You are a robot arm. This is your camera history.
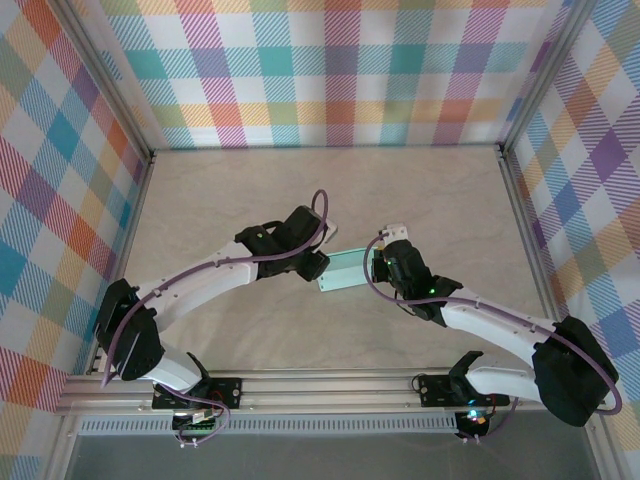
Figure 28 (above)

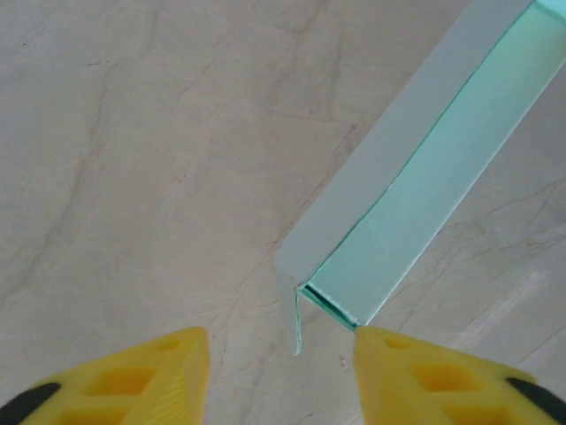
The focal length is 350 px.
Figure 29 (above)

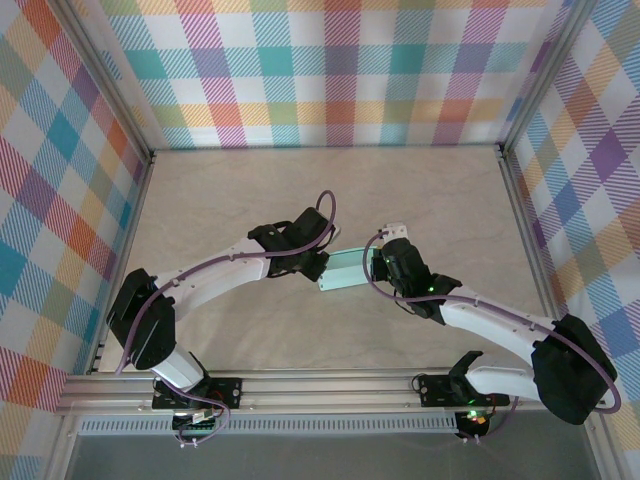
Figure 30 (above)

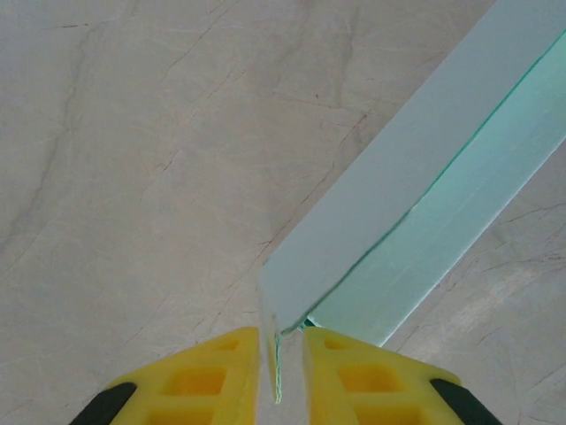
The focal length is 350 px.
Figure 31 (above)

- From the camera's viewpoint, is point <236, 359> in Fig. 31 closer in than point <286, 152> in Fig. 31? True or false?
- True.
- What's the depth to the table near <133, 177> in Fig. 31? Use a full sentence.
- In camera coordinates, the table near <133, 177> in Fig. 31 has a depth of 21.9 cm.
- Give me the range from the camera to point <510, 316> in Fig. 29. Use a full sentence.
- Point <510, 316> in Fig. 29 has a depth from the camera of 22.1 cm.
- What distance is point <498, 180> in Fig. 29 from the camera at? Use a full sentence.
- The z-distance from the camera to point <498, 180> in Fig. 29 is 23.0 cm.
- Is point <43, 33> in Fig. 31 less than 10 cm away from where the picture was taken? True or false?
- False.
